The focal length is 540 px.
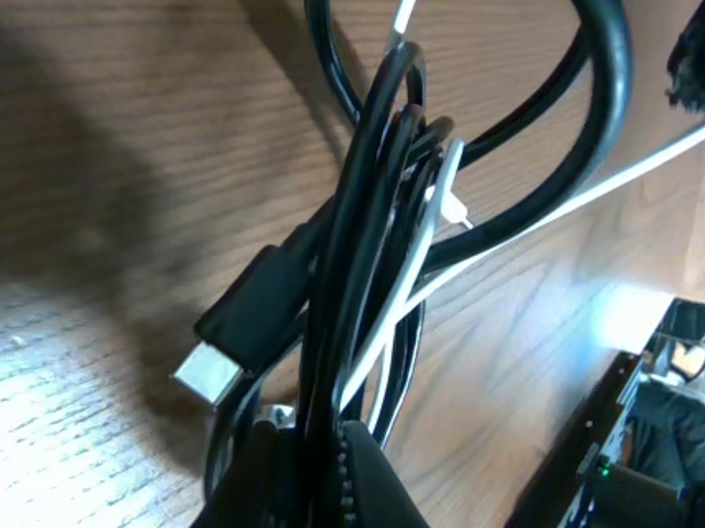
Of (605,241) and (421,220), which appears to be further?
(605,241)

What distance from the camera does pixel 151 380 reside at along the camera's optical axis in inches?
5.05

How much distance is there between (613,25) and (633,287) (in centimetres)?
59.9

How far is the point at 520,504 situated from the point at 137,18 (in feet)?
1.433

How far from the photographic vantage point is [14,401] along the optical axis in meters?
0.102

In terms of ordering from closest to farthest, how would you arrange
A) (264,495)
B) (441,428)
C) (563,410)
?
(264,495)
(441,428)
(563,410)

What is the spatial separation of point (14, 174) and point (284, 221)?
2.91 inches

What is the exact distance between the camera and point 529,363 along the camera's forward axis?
36.7 cm

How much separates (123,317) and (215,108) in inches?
2.13

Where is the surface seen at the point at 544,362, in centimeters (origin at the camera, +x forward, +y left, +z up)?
(39.6, -13.6, -7.0)

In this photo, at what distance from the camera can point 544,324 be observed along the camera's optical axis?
0.376m

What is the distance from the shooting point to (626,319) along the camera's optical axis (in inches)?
23.99

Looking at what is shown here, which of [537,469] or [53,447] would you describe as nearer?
[53,447]

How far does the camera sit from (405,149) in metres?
0.089

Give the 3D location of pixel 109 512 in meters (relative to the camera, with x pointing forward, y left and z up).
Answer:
(0.127, 0.060, -0.061)

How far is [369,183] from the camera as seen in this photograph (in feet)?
0.285

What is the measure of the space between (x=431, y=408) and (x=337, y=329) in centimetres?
19.1

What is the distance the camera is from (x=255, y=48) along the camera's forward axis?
13.2 cm

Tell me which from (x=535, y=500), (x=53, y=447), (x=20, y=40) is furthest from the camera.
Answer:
(x=535, y=500)

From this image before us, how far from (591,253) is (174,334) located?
1.255ft

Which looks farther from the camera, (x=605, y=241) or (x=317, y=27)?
(x=605, y=241)

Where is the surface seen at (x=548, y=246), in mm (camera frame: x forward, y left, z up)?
(347, -122, 11)

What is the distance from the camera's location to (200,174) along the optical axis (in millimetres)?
127
